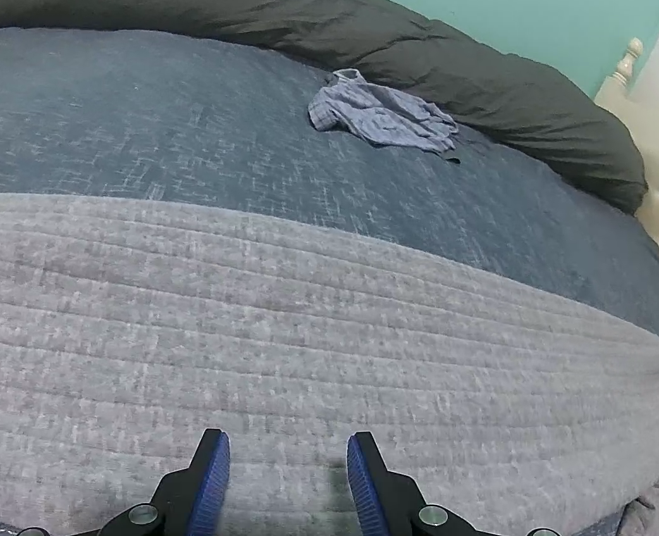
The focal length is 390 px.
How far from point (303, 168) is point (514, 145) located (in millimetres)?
643

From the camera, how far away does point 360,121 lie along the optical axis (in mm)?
466

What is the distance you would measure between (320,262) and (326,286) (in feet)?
0.05

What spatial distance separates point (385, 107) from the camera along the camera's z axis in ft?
1.79

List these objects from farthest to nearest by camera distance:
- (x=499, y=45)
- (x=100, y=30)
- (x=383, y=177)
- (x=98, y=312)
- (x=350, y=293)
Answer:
1. (x=499, y=45)
2. (x=100, y=30)
3. (x=383, y=177)
4. (x=350, y=293)
5. (x=98, y=312)

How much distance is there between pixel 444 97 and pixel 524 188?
0.776 ft

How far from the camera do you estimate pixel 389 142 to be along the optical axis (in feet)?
1.52

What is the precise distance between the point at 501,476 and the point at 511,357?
0.08 m

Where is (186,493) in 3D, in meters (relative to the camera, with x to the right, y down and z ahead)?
(-0.033, 0.052, 0.075)

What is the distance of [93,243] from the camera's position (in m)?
0.15

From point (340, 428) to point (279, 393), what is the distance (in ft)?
0.09

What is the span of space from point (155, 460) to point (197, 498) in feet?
0.15

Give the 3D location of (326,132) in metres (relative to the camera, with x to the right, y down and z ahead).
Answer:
(0.000, -0.149, 0.413)

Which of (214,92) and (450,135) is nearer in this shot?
(214,92)

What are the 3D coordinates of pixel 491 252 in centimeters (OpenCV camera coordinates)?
(15.5, -2.0, 35.4)

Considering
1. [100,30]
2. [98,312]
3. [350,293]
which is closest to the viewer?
[98,312]

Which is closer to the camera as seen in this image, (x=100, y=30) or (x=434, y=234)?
(x=434, y=234)

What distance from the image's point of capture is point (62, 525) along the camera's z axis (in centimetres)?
7.7

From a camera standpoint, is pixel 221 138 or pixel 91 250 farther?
pixel 221 138

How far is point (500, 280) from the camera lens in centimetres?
26.5

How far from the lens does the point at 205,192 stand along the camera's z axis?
0.801ft

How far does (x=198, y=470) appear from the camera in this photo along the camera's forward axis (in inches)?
3.36

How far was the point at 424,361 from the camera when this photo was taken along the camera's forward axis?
185 mm
